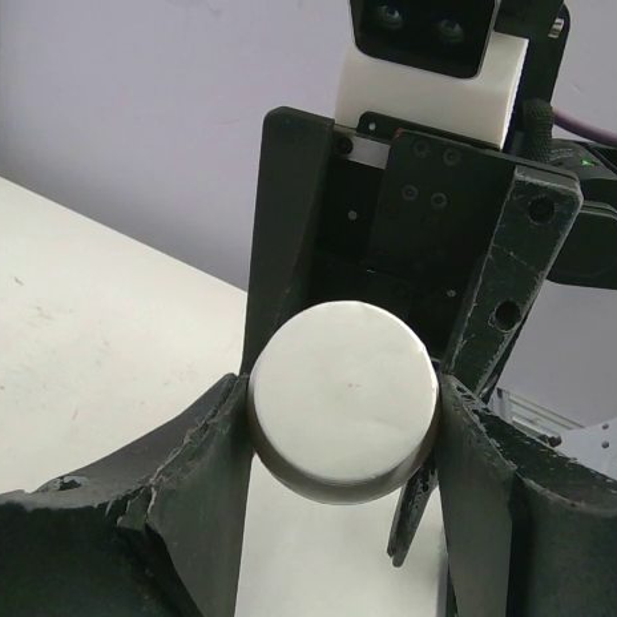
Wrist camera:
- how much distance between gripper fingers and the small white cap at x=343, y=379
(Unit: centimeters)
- 3.4 centimeters
